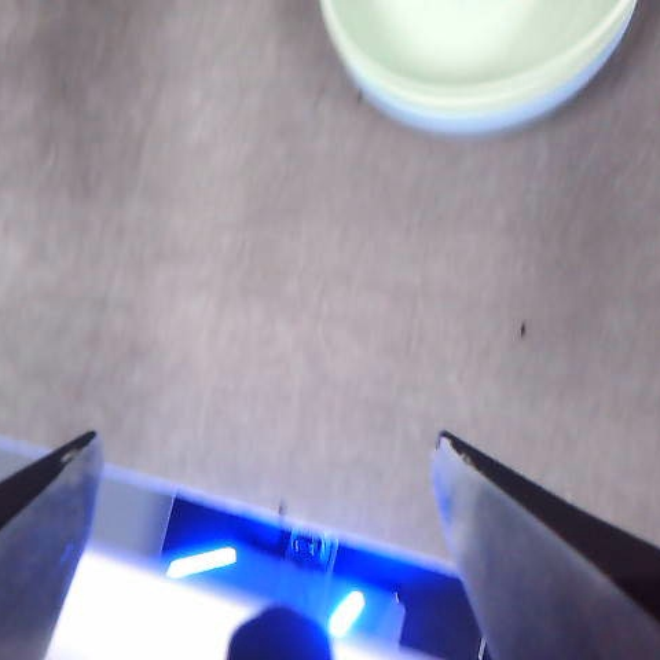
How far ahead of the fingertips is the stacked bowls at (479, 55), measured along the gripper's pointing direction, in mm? 245 mm
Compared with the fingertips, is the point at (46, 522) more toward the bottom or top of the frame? bottom
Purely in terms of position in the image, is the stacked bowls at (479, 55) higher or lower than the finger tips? higher
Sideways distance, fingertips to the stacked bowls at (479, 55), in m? 0.112 m right
